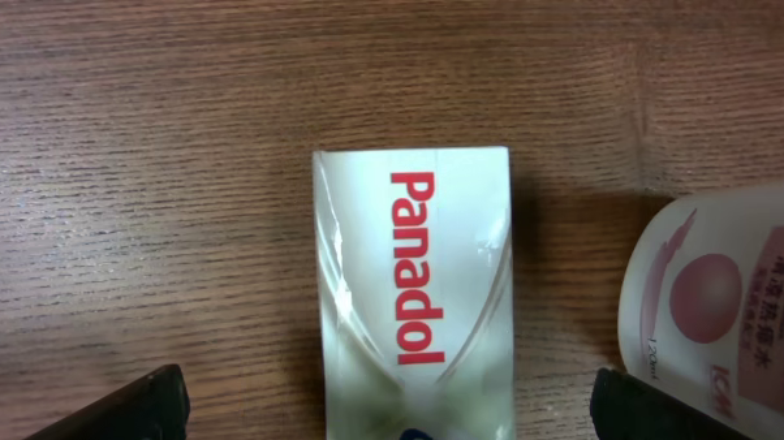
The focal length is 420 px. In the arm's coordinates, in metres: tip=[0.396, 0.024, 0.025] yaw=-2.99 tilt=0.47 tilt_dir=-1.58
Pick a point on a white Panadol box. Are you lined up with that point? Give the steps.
White Panadol box: pixel (412, 203)
Spot straight below the gripper: (397, 373)
Offset right in the picture ≈ 0.004 m
Offset up in the picture ≈ 0.043 m
Picture right, in the arm's axes = (cos(yaw), sin(yaw)) = (cos(-2.99), sin(-2.99)) = (-0.989, -0.151)
Picture up, in the arm's axes = (-sin(yaw), cos(yaw)) = (0.151, -0.989)
Move = offset right × picture right + offset up × picture up = 0.004 × (-0.989, -0.151) + 0.043 × (0.151, -0.989) = (0.003, -0.043) m
Target = tip + move = (0.396, 0.024) + (0.003, -0.043) = (0.399, -0.019) m
Length of the move = √(0.003² + (-0.043)²) = 0.043 m
Lined up (within 0.02 m)? 0.043 ≥ 0.02, so no
